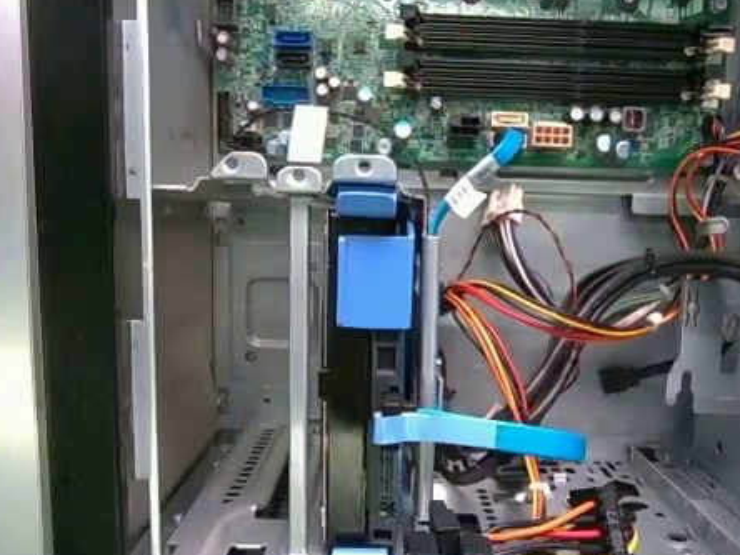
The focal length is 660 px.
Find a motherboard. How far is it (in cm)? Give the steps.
Position in the image: (452, 24)
Endpoints: (212, 30), (725, 37)
Span in pixels = sqrt((725 - 212)**2 + (37 - 30)**2) = 513 px
Actual span ~ 23.6 cm
Distance from the camera = focal length * actual span / span in pixels = 660 * 23.6 / 513 = 30.4 cm
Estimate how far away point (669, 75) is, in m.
0.31
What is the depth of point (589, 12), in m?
0.31
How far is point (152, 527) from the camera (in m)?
0.18
